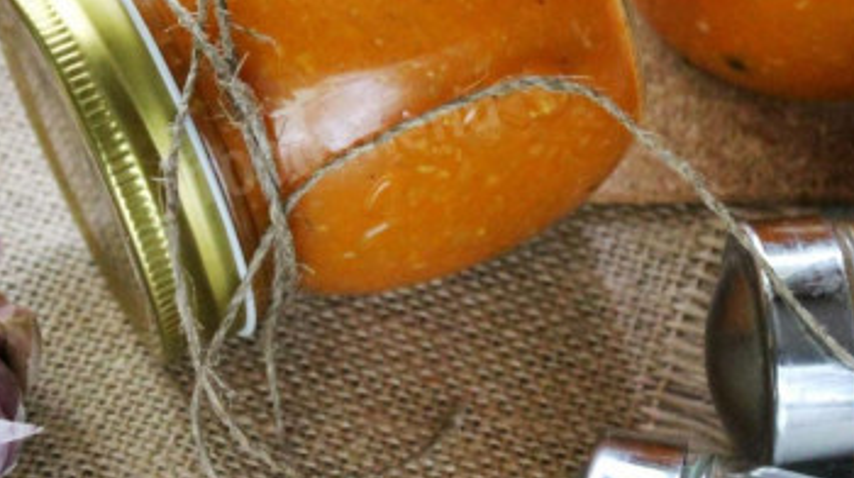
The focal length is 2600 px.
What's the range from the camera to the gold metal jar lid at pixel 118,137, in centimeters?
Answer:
42.4 cm.
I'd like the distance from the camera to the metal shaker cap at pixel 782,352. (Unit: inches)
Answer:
16.8 in.
